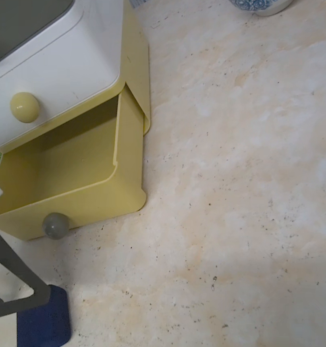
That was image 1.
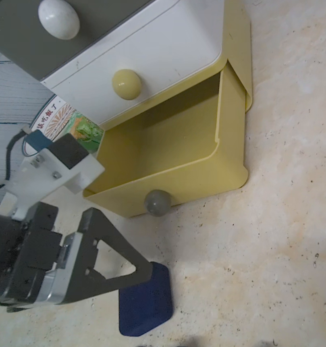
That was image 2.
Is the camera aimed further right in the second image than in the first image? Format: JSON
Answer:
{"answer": "no"}
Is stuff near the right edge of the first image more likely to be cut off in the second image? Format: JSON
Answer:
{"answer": "yes"}
